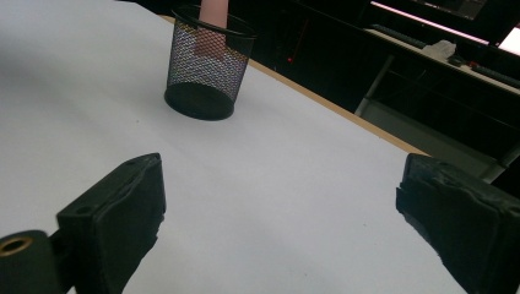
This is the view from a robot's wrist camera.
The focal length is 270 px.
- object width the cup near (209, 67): 7.7 cm
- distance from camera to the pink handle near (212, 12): 28.5 cm
